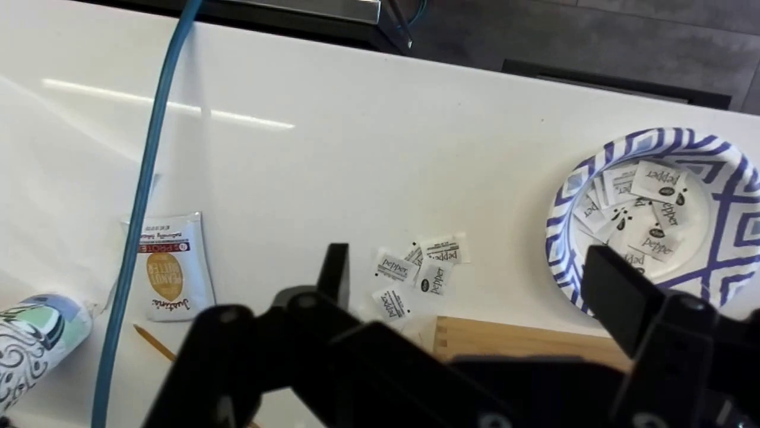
Any idea how wide the small white packet at pixel (658, 180) is?
(1) 0.159 m (2) 0.035 m (3) 0.075 m
(2) 0.035 m
